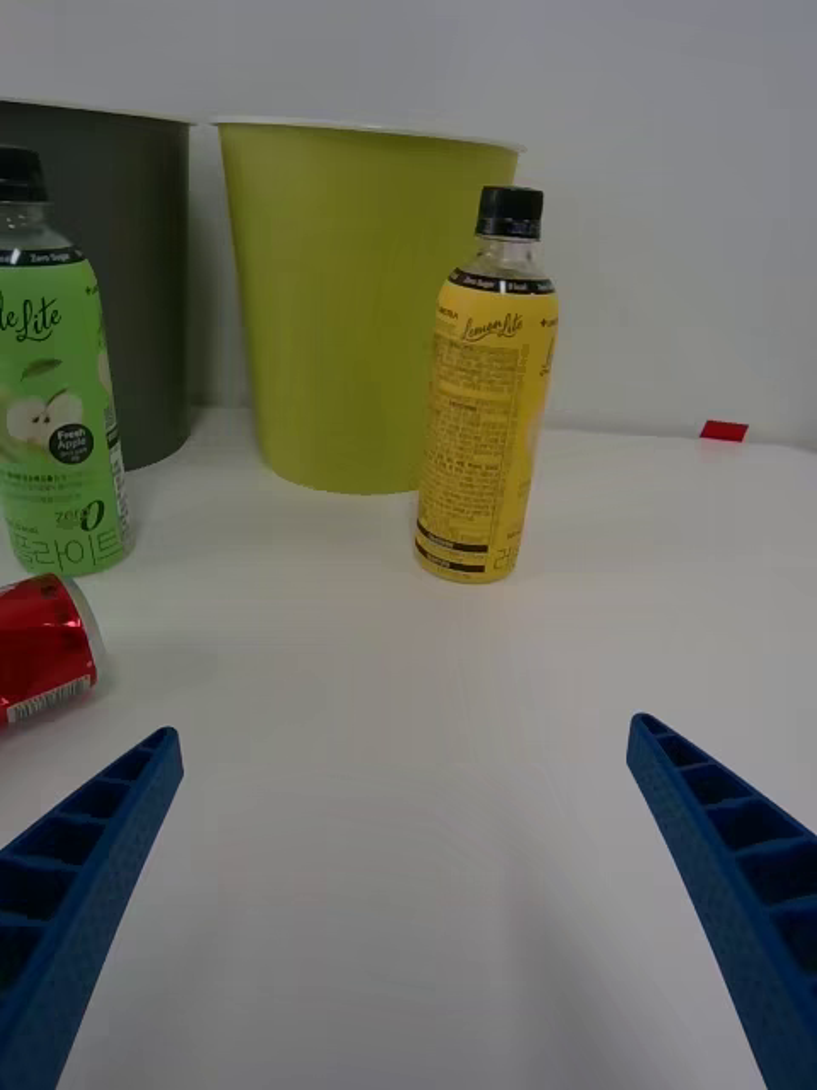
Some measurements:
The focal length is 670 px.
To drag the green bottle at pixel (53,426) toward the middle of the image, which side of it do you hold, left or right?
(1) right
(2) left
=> (1) right
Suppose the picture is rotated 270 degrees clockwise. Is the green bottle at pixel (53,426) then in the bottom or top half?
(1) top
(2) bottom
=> (2) bottom
